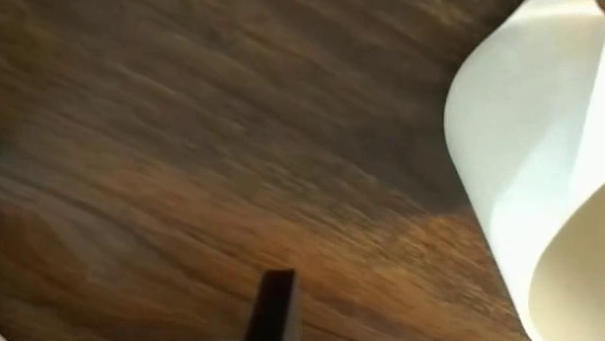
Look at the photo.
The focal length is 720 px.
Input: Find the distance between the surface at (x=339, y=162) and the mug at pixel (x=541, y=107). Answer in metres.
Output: 0.102 m
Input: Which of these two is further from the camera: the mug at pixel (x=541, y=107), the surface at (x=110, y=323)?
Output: The surface at (x=110, y=323)
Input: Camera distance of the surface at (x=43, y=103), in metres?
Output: 0.263 m
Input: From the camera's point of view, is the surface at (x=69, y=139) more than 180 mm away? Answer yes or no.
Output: Yes
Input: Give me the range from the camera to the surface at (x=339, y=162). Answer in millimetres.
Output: 287 mm
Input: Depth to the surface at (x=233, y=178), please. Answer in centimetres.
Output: 28.7 cm
